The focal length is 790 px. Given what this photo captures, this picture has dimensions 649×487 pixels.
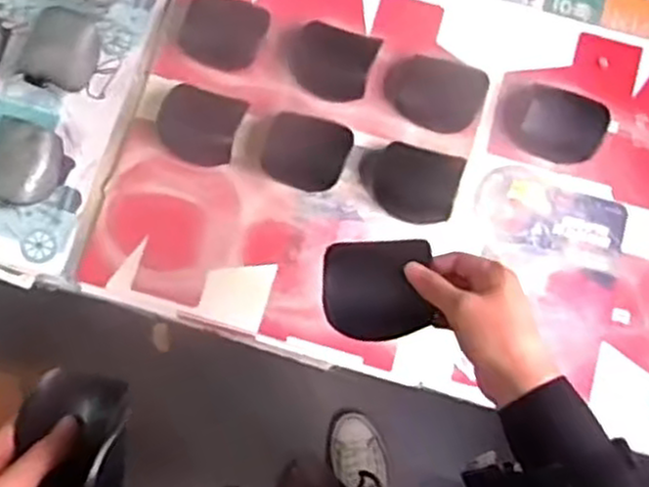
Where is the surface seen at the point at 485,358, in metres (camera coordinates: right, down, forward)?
(0.121, 0.086, 0.591)

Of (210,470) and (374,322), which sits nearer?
(374,322)

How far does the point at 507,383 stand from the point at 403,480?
1022 mm

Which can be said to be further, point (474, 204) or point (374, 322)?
point (474, 204)

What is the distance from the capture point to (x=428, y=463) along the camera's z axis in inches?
59.09

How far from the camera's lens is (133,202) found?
89.7 centimetres

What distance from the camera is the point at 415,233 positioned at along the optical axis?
0.885m

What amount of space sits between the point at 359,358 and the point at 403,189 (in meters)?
0.194

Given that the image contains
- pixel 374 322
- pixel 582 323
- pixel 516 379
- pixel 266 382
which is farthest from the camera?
pixel 266 382

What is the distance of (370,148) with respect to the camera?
877 millimetres

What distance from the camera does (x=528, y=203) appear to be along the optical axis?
0.900m

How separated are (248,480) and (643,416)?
1.000m

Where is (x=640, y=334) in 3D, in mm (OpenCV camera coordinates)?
(354, 102, 878)

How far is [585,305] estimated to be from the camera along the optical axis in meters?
0.881

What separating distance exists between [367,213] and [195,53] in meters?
0.278

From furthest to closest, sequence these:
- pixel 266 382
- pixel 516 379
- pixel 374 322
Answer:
pixel 266 382, pixel 374 322, pixel 516 379

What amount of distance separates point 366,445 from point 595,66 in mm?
906

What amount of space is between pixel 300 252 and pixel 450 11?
1.110 feet

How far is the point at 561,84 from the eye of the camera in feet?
3.005

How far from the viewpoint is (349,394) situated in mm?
1548

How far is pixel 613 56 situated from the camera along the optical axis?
93.5 centimetres

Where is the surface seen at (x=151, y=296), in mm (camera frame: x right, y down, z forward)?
(-192, 59, 872)
